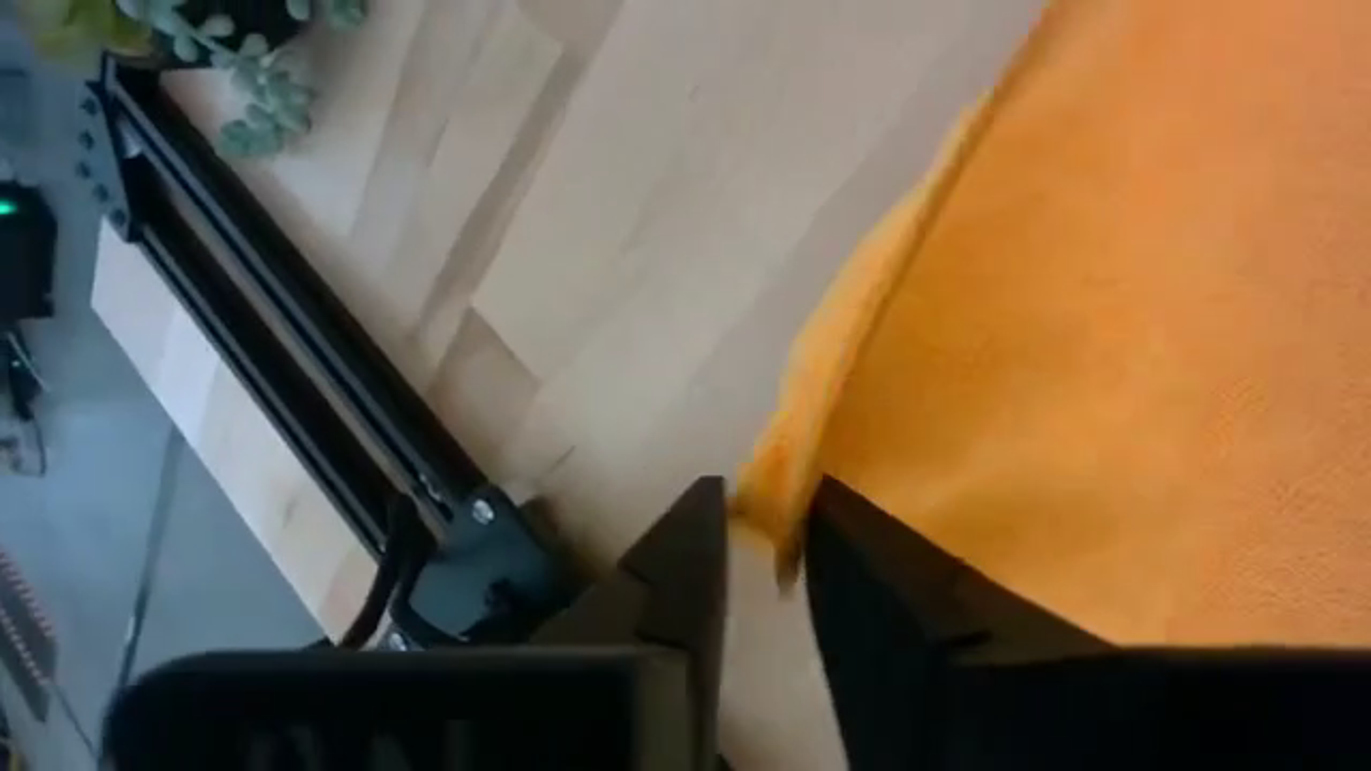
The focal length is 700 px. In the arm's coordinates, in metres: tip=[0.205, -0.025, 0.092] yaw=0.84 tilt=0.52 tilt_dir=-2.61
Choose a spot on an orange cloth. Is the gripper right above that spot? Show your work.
Orange cloth: pixel (1078, 384)
Spot straight below the gripper: (898, 398)
Offset right in the picture: about 0.044 m
Offset up in the picture: about 0.007 m
Picture right, in the arm's axes = (cos(yaw), sin(yaw)) = (cos(0.84), sin(0.84)) = (0.667, 0.745)
Picture up, in the arm's axes = (-sin(yaw), cos(yaw)) = (-0.745, 0.667)
Move = offset right * picture right + offset up * picture up = 0.044 * (0.667, 0.745) + 0.007 * (-0.745, 0.667) = (0.024, 0.037) m
Target = tip + move = (0.205, -0.025) + (0.024, 0.037) = (0.229, 0.012) m
Length of the move = sqrt(0.024^2 + 0.037^2) = 0.044 m
Lined up (within 0.02 m)? 0.044 >= 0.02, so no
